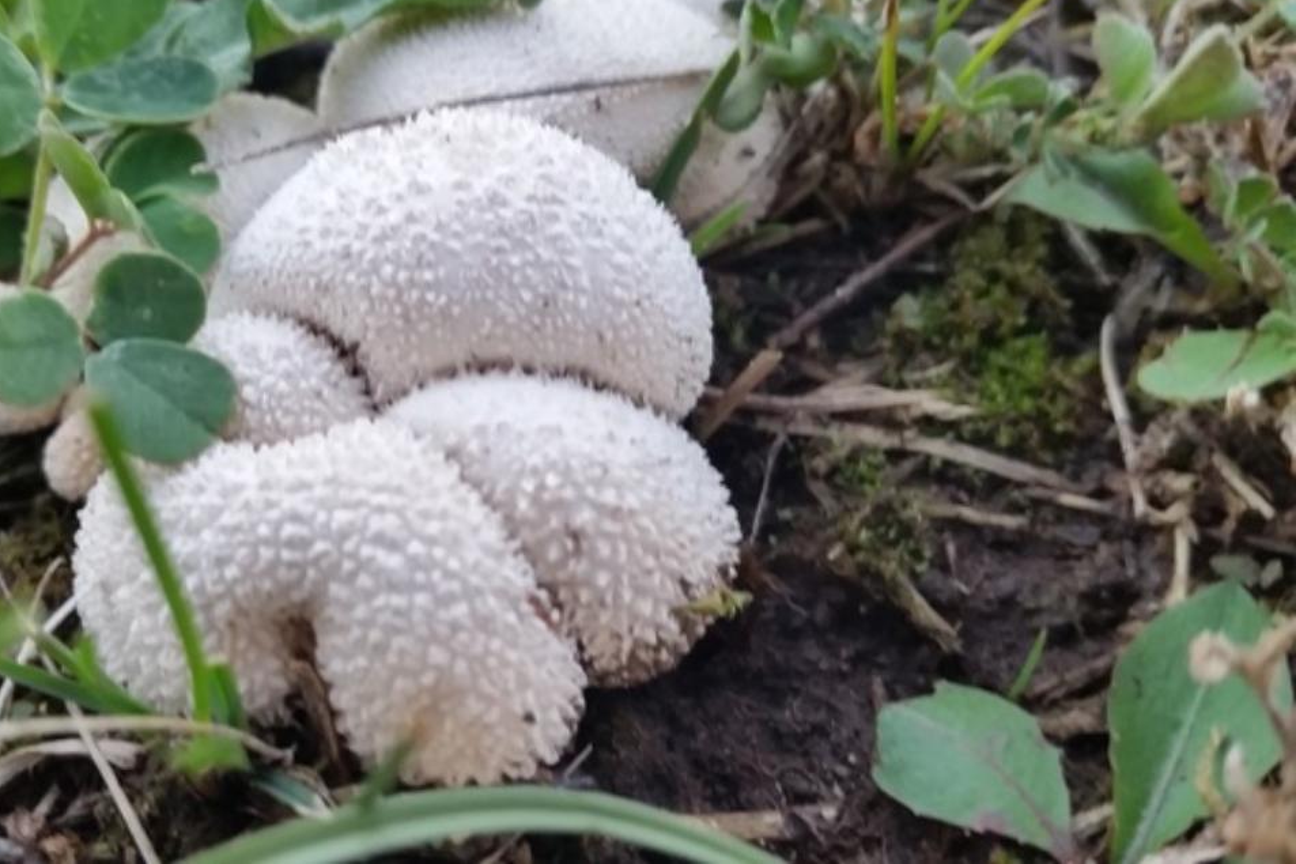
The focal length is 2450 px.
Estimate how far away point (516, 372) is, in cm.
20.6
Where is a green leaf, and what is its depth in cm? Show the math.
Pixel: (1118, 200)
Edge pixels: (1034, 166), (1236, 276)
Span in pixels = sqrt((1236 - 1034)**2 + (276 - 166)**2) = 230 px
Physical span ~ 2.1 cm
Distance = focal length * physical span / span in pixels = 2450 * 2.1 / 230 = 22.4 cm
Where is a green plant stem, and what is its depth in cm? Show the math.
Pixel: (170, 584)
Edge pixels: (95, 403), (235, 727)
Span in pixels = sqrt((235 - 95)**2 + (727 - 403)**2) = 353 px
Physical span ~ 2.5 cm
Distance = focal length * physical span / span in pixels = 2450 * 2.5 / 353 = 17.4 cm
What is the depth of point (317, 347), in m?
0.209
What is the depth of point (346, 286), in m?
0.206
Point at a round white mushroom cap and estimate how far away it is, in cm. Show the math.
Pixel: (351, 588)
Edge pixels: (87, 509), (581, 686)
Span in pixels = sqrt((581 - 87)**2 + (686 - 509)**2) = 525 px
Physical span ~ 4.1 cm
Distance = focal length * physical span / span in pixels = 2450 * 4.1 / 525 = 19.1 cm
